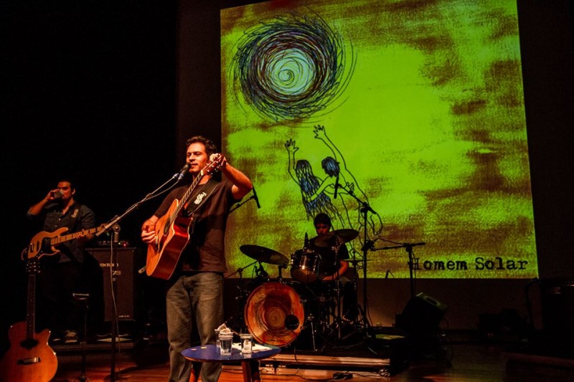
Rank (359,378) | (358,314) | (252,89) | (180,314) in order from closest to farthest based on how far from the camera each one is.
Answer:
(180,314) < (359,378) < (358,314) < (252,89)

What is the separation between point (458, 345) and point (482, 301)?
63 cm

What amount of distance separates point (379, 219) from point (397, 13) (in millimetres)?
2645

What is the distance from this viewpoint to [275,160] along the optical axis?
6.33 metres

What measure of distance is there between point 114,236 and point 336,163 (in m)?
3.32

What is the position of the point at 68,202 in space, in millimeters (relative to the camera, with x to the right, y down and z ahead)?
(-2543, 134, 5504)

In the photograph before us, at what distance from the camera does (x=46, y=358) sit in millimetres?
3836

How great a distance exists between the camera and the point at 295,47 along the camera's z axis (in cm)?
648

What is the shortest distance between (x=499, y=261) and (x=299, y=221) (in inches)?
95.2

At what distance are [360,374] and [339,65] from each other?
390 cm

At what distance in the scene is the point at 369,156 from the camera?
6.00m

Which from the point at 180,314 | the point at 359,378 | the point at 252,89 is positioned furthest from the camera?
the point at 252,89

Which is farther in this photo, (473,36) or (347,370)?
(473,36)

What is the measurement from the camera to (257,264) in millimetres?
6320

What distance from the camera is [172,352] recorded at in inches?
114

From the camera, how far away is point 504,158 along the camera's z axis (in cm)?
552

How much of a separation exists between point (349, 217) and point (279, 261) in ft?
5.30

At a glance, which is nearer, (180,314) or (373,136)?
(180,314)

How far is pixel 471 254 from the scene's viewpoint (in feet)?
18.2

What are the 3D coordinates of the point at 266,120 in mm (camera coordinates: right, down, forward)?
(-279, -969, 6453)

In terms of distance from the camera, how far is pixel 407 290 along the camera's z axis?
19.5 ft

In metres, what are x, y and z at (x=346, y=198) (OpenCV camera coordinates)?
(0.76, 0.09, 6.03)
